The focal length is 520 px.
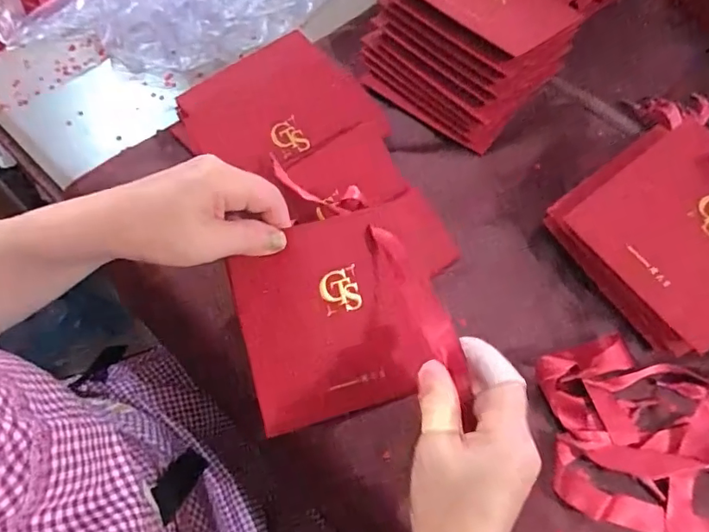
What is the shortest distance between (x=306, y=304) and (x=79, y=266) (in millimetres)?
144

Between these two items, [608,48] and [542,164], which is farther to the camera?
[608,48]

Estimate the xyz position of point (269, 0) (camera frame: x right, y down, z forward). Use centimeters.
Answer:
(-8.8, -27.4, 53.6)

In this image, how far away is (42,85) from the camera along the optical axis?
0.492 metres

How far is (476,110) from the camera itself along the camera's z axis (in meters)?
0.455

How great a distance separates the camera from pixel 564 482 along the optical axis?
1.173 ft

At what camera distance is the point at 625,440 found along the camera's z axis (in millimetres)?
378

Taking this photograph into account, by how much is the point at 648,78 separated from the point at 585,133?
175 millimetres

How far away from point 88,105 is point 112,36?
0.265ft

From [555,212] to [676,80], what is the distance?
31.7 centimetres

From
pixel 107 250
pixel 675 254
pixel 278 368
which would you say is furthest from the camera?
pixel 675 254

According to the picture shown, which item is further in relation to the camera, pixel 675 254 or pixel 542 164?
pixel 542 164

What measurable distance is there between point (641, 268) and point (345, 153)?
251 mm

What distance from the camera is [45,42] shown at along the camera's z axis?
51.8 centimetres

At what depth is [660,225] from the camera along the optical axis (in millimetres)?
408

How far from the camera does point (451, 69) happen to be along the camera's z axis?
45.6 cm

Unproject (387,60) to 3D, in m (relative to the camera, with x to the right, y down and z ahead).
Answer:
(0.032, -0.197, 0.500)

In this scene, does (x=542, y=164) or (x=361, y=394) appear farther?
(x=542, y=164)

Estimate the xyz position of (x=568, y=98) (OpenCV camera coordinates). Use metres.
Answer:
(0.216, -0.168, 0.523)

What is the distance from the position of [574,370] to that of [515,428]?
0.130 m

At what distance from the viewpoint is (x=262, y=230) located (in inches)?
13.03

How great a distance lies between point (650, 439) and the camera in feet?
1.242

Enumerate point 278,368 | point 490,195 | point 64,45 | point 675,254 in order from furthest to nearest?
1. point 64,45
2. point 490,195
3. point 675,254
4. point 278,368
